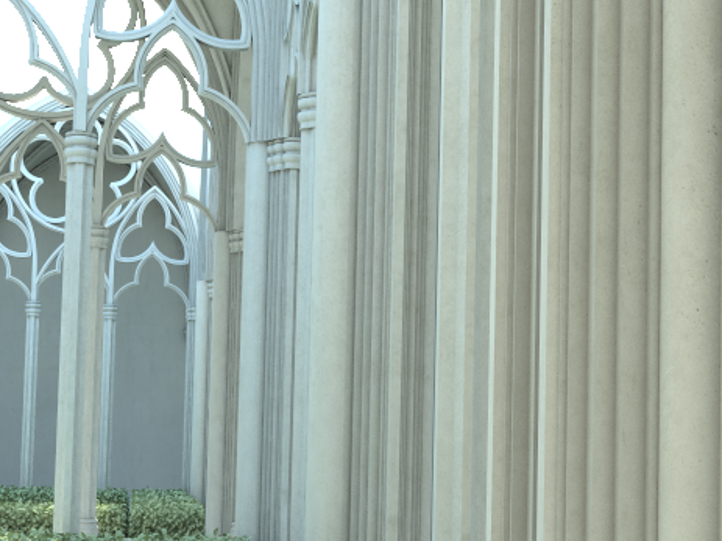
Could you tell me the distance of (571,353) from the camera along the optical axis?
2.75 metres

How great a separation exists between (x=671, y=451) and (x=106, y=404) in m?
21.7

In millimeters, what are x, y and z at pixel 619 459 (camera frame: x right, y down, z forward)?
(504, 367, 2660)

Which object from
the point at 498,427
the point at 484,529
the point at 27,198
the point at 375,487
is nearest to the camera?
the point at 498,427

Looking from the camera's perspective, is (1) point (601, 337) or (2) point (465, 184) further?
(2) point (465, 184)

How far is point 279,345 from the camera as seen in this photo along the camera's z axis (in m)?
10.9

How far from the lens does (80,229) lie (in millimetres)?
10996

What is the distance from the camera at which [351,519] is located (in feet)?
20.9

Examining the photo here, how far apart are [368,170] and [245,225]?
4822mm

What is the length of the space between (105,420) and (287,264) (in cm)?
1347

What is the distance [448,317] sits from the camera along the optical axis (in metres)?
4.98

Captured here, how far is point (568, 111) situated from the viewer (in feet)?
9.27

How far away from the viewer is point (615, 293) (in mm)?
2732

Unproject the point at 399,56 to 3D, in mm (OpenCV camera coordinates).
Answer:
(183, -988, 6501)

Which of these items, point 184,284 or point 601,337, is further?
point 184,284

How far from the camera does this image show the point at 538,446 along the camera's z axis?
2.79 meters

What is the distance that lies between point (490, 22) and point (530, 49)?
1.95 m

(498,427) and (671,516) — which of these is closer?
(671,516)

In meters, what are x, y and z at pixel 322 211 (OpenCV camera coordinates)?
(-0.18, -0.28, 6.62)

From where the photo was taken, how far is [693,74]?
268 centimetres

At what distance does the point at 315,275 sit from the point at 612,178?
3.91 meters

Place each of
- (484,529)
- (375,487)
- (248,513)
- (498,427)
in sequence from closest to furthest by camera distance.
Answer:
(498,427), (484,529), (375,487), (248,513)

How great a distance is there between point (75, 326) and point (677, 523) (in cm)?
878
